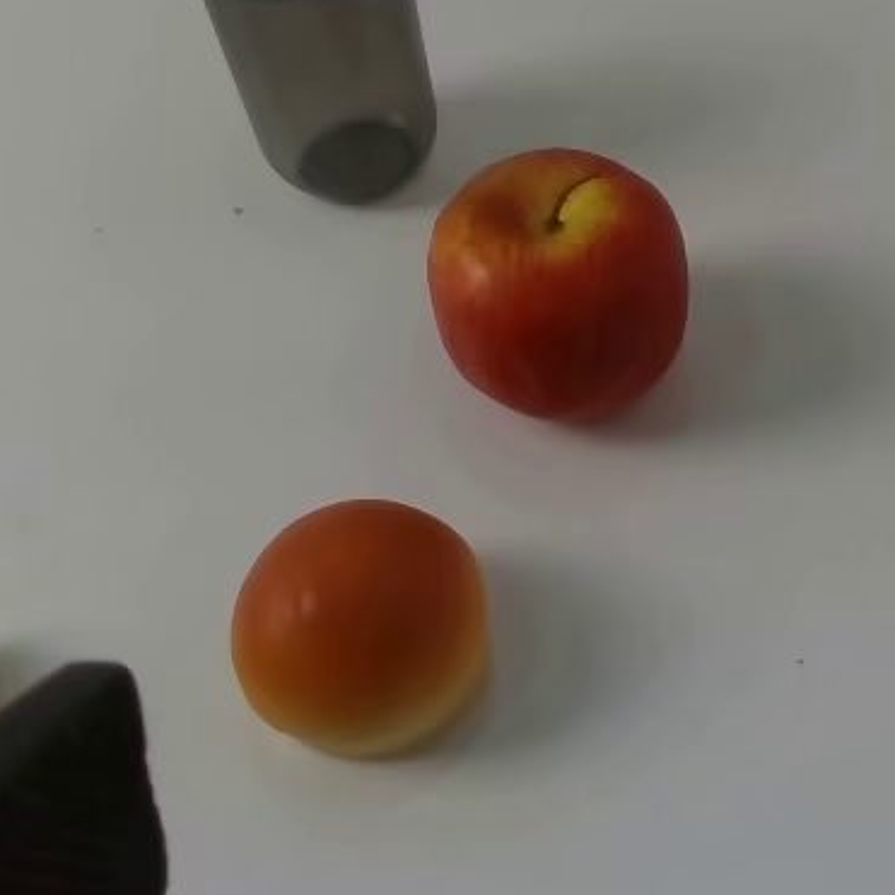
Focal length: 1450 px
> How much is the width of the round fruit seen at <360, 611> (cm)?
6.3 cm
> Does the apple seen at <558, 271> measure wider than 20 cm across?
No
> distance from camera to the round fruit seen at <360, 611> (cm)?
35.8 cm
